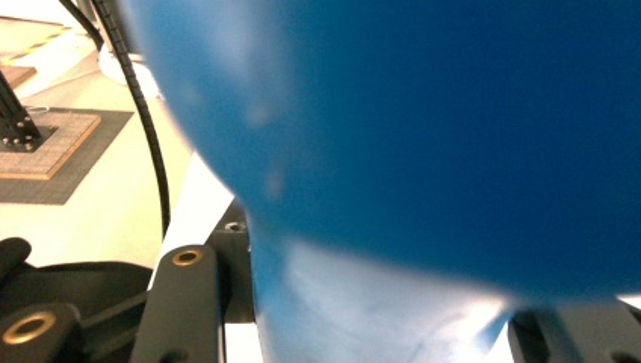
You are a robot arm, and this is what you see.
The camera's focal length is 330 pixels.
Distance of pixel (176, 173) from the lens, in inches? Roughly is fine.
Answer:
48 in
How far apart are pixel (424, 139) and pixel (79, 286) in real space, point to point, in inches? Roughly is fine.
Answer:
16 in
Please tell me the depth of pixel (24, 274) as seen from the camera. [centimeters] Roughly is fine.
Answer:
33 cm
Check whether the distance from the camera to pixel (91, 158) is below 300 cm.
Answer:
yes
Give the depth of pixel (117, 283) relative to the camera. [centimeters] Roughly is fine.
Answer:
34 cm
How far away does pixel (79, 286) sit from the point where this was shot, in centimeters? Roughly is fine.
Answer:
32 cm
